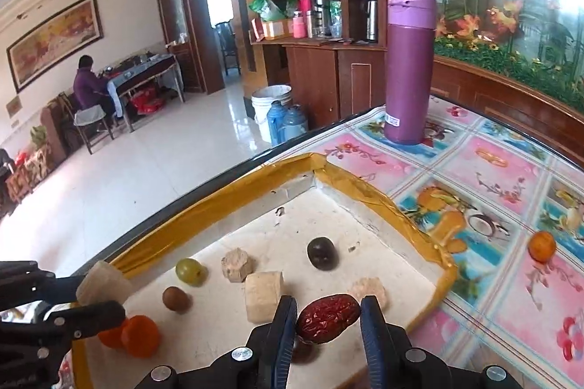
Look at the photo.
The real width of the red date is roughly twenty millimetres.
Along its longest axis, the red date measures thirty-one millimetres.
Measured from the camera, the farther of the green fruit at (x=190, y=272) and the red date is the green fruit.
